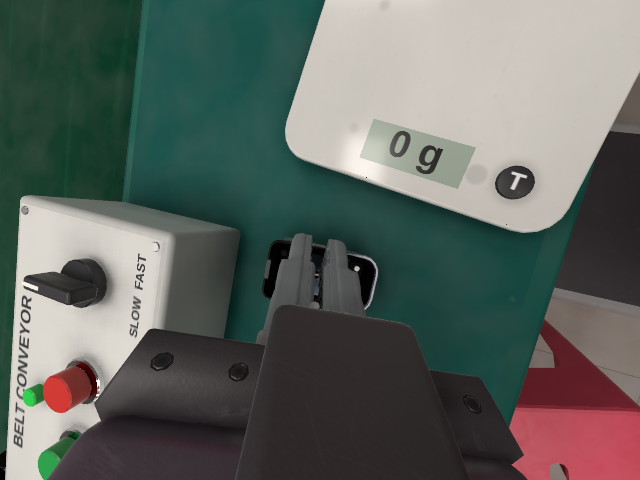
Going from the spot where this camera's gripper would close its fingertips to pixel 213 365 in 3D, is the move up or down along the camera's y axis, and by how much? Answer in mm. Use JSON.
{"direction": "down", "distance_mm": 20}

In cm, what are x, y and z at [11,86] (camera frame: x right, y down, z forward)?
(-31.0, -15.4, 25.8)

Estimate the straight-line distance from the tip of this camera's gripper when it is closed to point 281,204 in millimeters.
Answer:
58

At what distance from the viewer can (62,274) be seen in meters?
0.145

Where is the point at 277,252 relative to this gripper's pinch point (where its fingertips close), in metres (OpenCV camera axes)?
(-0.026, -0.001, 0.015)

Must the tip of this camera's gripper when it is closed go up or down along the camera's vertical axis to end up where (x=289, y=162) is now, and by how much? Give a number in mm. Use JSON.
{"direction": "up", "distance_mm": 67}

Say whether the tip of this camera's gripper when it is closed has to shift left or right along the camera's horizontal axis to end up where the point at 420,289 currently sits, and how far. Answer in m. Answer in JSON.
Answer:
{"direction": "right", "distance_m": 0.070}

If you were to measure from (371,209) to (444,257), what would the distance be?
57 mm

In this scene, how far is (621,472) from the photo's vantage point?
15.91 inches

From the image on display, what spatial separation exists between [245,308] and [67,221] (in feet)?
0.409

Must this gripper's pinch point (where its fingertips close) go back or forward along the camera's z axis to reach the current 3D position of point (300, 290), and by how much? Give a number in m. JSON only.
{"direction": "back", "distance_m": 0.051}

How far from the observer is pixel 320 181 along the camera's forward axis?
7.29 inches

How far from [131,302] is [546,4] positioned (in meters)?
0.271

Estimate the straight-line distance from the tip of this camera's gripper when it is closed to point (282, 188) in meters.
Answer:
0.065

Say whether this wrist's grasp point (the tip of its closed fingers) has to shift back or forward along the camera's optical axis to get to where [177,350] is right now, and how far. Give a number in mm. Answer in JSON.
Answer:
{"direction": "back", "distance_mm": 95}

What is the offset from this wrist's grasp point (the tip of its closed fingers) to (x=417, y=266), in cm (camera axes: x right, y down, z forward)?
(6.8, 0.8, 1.5)

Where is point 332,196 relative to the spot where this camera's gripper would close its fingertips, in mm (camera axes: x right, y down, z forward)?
(11, -41, 26)

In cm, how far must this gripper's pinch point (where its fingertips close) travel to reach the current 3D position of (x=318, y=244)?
2.7

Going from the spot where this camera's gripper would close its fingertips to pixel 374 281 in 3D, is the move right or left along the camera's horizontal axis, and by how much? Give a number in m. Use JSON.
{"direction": "right", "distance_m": 0.037}

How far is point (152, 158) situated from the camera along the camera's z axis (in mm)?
220
